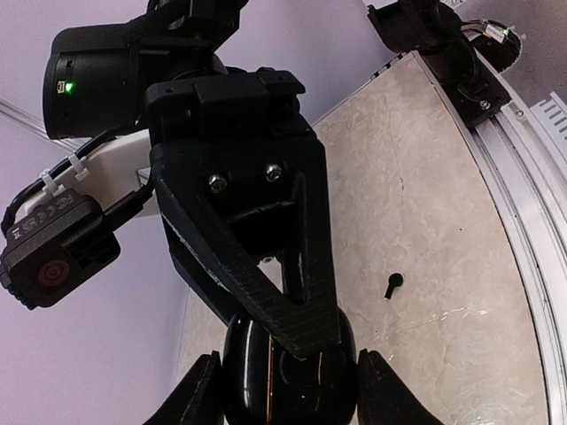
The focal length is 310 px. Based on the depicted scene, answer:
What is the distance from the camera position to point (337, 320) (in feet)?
0.306

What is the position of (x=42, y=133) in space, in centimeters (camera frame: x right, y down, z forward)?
(-67.4, -22.3, 67.2)

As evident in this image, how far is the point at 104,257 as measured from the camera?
0.394ft

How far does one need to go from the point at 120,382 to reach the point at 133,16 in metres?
0.784

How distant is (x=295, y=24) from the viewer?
51.4cm

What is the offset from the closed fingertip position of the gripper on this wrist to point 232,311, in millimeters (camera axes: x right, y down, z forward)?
(-22, -12, 24)

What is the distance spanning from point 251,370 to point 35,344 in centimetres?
69.6

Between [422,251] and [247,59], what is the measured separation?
0.492 m

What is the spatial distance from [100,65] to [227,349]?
0.159 meters

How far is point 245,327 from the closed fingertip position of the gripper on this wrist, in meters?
0.020

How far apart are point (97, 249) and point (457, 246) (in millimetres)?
306

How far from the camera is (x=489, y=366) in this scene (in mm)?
207

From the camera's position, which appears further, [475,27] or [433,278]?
[475,27]

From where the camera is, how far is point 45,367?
0.472m

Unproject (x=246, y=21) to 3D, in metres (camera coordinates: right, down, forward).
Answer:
(-0.071, -0.360, 0.511)

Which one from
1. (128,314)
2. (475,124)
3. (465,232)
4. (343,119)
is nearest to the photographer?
(465,232)

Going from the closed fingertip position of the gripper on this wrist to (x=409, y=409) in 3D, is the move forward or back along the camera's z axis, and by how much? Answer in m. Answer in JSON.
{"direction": "back", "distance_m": 0.035}

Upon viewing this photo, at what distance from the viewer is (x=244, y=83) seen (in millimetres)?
113

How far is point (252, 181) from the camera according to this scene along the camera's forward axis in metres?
0.111

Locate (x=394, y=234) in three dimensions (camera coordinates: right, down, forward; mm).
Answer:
(131, 25, 356)

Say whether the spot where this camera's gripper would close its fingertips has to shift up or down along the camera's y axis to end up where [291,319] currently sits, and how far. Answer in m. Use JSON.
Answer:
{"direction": "up", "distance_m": 0.019}

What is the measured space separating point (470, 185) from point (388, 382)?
295 millimetres

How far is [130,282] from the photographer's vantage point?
709mm

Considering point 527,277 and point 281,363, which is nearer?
point 281,363

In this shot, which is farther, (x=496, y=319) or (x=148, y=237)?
(x=148, y=237)

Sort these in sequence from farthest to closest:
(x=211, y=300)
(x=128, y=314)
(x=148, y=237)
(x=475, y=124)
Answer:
(x=148, y=237)
(x=128, y=314)
(x=475, y=124)
(x=211, y=300)

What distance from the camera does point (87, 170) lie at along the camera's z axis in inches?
4.54
